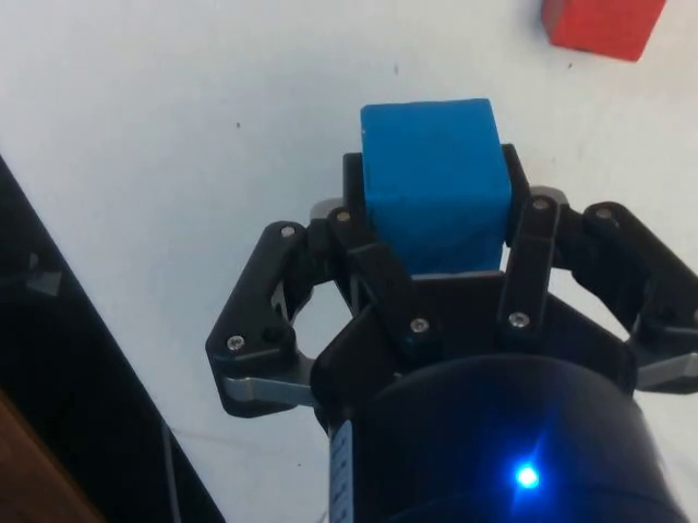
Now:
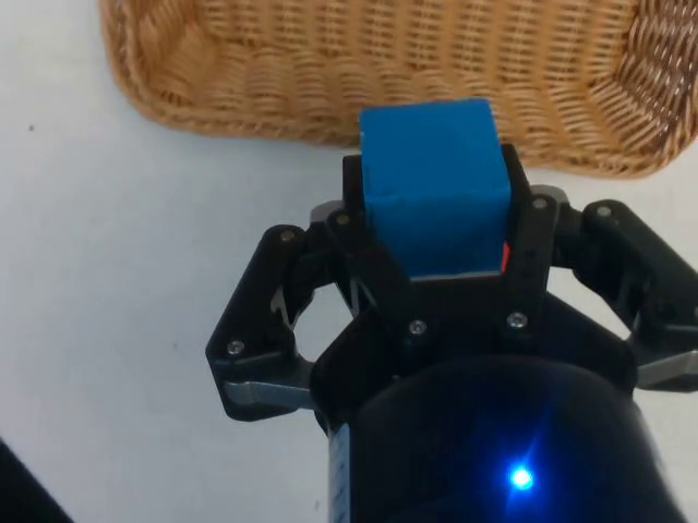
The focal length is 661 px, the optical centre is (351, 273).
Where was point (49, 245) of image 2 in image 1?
out of view
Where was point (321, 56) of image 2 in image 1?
out of view
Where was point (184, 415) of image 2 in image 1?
[238, 217]
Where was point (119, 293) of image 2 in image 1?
[183, 48]
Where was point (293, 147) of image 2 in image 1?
out of view
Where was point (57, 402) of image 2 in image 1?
[103, 183]
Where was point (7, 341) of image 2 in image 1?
[56, 97]
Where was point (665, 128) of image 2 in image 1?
out of view
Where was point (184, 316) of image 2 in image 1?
[252, 88]
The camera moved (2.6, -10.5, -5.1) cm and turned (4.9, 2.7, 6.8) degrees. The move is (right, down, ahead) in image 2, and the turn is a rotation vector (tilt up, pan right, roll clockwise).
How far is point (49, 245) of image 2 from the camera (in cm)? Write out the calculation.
Same point in image 1: out of view, so can't triangulate
Estimated depth ≈ 44.9 cm
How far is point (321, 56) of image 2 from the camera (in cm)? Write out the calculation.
Same point in image 1: out of view, so can't triangulate
Estimated depth ≈ 36.5 cm
